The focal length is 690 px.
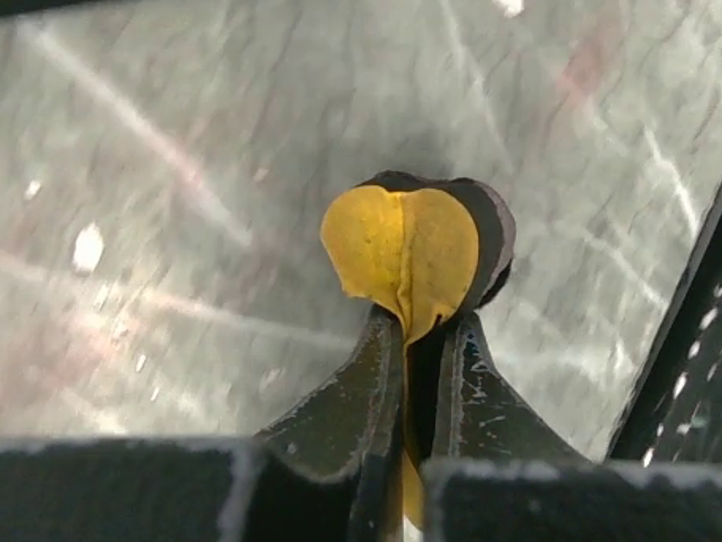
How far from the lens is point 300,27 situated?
0.15 metres

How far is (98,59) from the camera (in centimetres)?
14.3

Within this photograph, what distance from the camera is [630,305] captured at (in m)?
0.17

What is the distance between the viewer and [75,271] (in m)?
0.15

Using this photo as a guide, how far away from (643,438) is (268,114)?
0.13 meters

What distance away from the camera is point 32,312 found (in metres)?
0.15

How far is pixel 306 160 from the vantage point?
0.15m

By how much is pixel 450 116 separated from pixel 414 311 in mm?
52

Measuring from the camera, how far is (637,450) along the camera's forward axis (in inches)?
6.93

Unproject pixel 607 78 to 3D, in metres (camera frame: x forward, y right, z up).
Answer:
(0.157, 0.059, 0.047)

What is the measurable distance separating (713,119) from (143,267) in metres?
0.14

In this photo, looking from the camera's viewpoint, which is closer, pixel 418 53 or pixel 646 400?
pixel 418 53

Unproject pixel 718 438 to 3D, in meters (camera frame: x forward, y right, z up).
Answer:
(0.178, 0.099, -0.047)

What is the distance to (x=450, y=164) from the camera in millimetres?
156

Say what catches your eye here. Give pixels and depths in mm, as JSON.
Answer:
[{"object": "small yellow-black eraser", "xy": [410, 252], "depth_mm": 125}]

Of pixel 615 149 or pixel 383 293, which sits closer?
pixel 383 293

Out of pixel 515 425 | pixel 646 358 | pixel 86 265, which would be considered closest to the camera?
pixel 515 425

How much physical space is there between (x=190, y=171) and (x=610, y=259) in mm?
101
